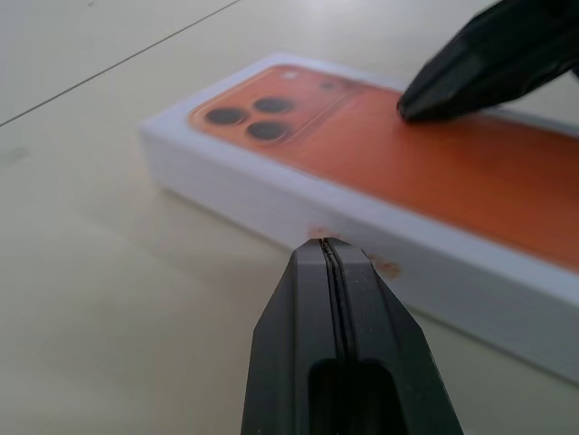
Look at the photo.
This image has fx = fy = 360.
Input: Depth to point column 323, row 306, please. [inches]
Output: Roughly 2.5 in
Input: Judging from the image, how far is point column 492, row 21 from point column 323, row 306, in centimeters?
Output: Roughly 11.1 cm
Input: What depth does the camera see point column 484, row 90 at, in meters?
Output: Roughly 0.119 m
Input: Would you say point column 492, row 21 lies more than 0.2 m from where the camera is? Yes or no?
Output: No
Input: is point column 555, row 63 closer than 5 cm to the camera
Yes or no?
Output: No
